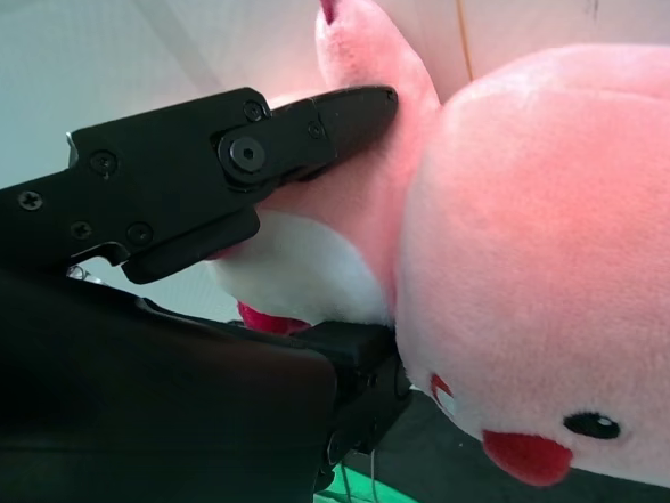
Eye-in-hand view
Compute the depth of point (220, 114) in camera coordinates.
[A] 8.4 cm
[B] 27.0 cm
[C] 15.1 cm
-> A
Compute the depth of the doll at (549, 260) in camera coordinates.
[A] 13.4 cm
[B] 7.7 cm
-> B
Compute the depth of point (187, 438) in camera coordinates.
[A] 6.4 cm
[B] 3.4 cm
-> A
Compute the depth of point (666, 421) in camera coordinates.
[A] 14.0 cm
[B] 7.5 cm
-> B
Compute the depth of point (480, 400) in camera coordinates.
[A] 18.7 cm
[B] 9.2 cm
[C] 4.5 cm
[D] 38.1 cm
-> B
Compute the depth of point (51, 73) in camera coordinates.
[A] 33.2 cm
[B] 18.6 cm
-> B
